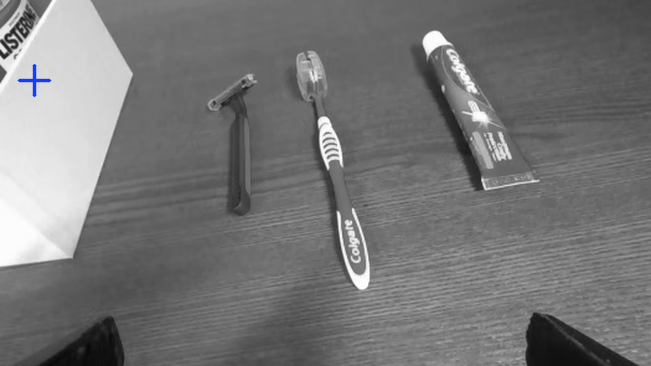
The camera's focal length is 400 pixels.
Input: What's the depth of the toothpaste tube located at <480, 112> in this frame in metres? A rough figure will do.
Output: 0.27 m.
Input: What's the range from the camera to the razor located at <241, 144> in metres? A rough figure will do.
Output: 0.29 m.
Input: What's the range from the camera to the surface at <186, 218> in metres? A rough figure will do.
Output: 0.26 m.
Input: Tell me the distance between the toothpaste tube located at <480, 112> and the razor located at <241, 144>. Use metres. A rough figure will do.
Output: 0.16 m.
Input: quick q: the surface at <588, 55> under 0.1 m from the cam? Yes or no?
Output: No.
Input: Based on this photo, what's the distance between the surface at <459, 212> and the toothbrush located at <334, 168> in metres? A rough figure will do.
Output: 0.08 m.
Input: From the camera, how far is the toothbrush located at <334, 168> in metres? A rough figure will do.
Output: 0.26 m.
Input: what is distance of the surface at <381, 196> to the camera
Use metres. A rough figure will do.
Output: 0.25 m.
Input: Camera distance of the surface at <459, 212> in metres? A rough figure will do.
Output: 0.24 m.
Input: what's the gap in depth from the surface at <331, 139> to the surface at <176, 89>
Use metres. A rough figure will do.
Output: 0.07 m.
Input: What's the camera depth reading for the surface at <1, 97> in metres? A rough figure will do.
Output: 0.21 m.
